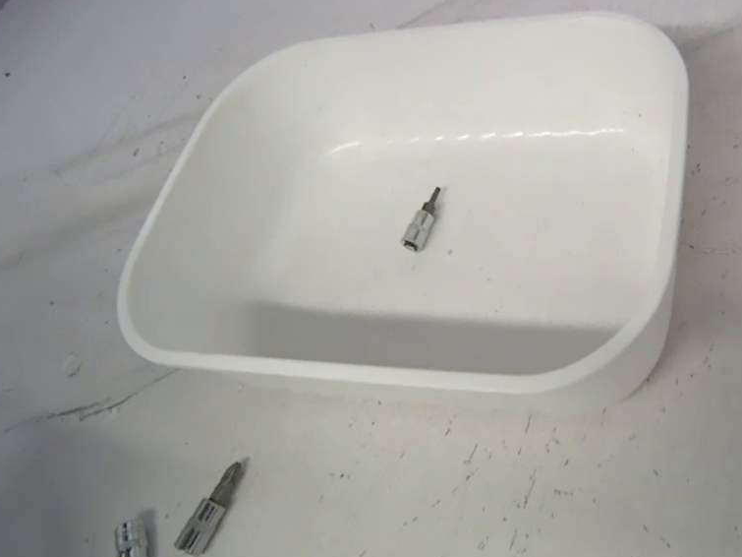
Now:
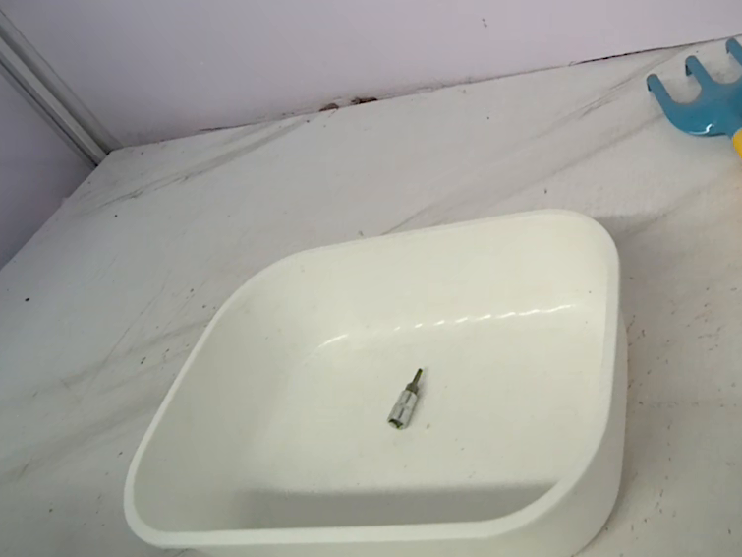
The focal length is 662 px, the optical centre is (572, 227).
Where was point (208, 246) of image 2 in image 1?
[200, 28]
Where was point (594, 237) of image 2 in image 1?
[656, 51]
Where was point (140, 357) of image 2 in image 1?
[132, 148]
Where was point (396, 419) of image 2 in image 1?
[412, 241]
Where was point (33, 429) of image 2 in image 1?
[26, 216]
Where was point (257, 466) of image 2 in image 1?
[265, 278]
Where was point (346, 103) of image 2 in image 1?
out of view
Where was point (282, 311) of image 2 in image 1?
[284, 110]
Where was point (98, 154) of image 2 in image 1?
out of view
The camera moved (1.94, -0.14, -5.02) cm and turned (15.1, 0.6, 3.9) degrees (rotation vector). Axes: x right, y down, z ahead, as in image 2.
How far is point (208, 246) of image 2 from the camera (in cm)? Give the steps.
Match in image 1: (200, 28)
Lens distortion: small, but non-square pixels can throw off triangulation
Depth by eye ≈ 57.1 cm
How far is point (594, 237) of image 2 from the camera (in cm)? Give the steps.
Match in image 1: (656, 51)
Lens distortion: small, but non-square pixels can throw off triangulation
Depth by eye ≈ 33.7 cm
